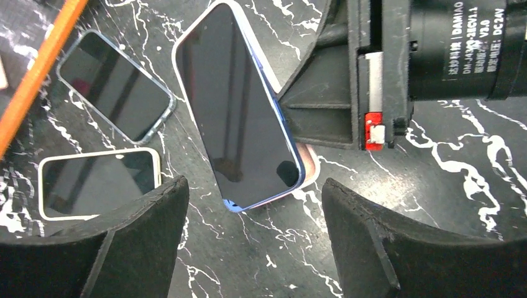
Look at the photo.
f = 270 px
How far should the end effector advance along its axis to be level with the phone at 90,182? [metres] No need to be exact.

0.09 metres

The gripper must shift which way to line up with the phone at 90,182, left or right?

left

